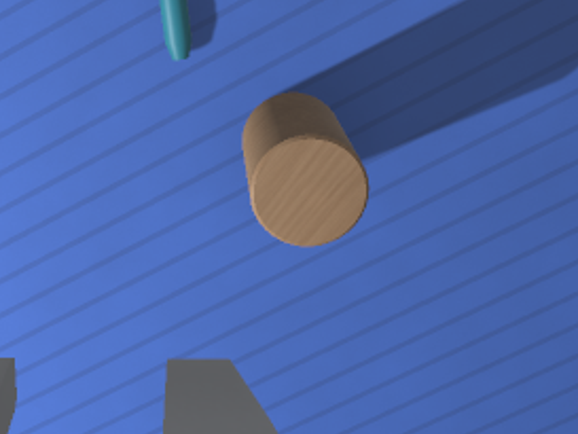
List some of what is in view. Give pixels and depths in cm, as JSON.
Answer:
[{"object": "cylinder", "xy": [303, 170], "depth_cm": 29.6}, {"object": "plug", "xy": [174, 11], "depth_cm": 32.3}]

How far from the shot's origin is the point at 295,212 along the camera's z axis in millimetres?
302

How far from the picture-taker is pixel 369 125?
14.14 inches

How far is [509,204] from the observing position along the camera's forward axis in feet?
1.241

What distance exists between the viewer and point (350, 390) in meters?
0.405

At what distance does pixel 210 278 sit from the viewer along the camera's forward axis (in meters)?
0.378

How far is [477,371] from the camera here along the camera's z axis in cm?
40.7
